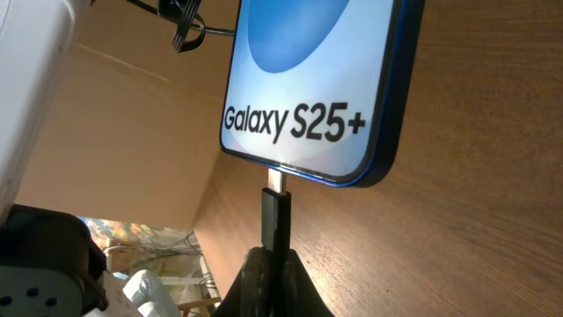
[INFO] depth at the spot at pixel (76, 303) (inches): 8.0
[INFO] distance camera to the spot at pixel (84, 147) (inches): 26.1
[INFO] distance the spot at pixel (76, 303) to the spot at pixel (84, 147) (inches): 22.4
